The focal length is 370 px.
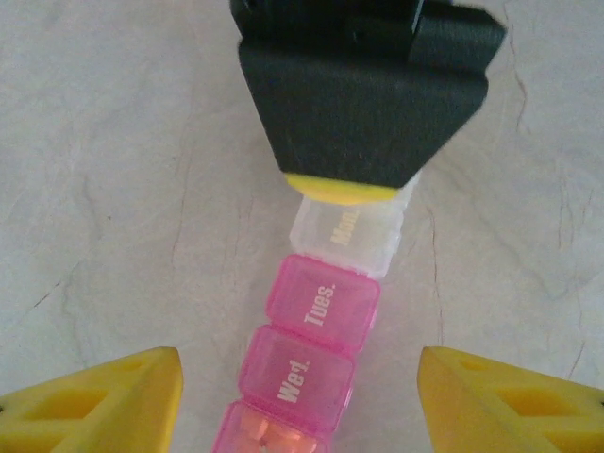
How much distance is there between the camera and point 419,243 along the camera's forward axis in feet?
0.520

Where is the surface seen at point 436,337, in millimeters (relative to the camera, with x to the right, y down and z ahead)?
(56, 44, 147)

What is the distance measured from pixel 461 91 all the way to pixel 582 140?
0.358 ft

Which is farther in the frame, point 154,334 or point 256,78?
point 154,334

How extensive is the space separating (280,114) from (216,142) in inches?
4.18

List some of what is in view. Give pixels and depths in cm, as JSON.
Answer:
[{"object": "short pill strip", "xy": [316, 326], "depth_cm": 13.6}]

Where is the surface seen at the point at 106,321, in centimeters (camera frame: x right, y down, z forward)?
(-9.2, 4.5, 17.8)

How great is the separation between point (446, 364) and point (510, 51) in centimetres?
16.3

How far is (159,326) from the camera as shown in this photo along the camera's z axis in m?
0.172

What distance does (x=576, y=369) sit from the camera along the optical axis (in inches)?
5.32

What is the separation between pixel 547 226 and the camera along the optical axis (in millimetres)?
150

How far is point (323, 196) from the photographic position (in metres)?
0.115

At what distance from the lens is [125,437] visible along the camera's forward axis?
0.065 m

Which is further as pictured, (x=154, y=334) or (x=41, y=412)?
(x=154, y=334)

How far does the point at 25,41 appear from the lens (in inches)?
9.58

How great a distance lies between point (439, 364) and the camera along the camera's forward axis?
0.080 meters

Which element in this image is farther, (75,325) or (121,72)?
(121,72)
